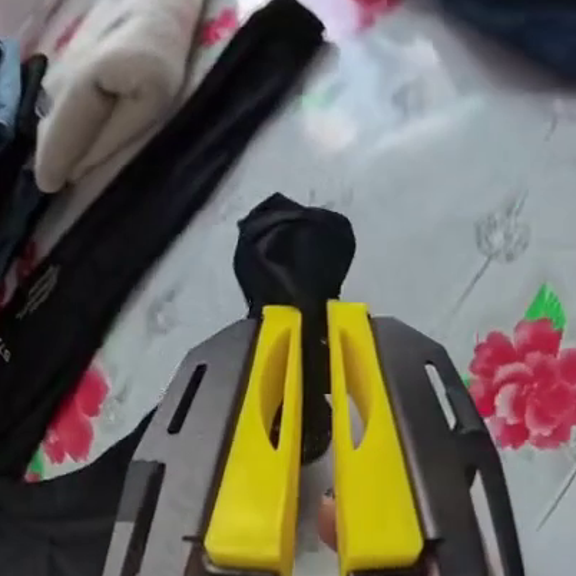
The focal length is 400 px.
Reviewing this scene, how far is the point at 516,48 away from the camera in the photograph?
0.248 m

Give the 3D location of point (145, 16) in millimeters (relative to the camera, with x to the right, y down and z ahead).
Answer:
(-178, -339, 423)

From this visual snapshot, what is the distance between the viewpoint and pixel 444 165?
284mm

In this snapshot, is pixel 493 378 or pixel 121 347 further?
pixel 121 347

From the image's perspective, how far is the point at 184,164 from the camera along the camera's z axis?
1.366 feet

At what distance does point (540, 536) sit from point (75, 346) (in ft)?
1.596

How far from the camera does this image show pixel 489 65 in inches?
11.20

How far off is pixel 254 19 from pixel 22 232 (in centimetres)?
52.8

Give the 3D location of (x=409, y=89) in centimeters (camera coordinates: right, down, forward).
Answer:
(10.3, -17.3, 31.7)

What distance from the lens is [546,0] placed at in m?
0.235

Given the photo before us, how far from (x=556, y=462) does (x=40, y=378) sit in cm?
55.6

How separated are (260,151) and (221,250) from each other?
10.4 cm

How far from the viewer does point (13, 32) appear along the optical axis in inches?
51.74

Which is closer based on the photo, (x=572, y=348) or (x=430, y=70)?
(x=572, y=348)

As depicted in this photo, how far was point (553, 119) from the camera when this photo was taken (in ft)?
0.814

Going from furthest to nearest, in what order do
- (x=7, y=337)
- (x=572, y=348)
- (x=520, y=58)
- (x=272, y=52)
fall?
(x=7, y=337)
(x=272, y=52)
(x=520, y=58)
(x=572, y=348)

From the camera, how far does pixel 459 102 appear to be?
290mm

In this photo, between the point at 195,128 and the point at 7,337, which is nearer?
the point at 195,128

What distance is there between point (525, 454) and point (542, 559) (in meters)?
0.069

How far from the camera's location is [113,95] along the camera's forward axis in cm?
44.0

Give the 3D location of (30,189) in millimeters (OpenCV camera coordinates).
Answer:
(-405, -159, 555)

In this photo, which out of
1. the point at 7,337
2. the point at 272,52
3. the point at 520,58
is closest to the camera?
the point at 520,58

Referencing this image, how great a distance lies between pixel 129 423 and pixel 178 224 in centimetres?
20.9
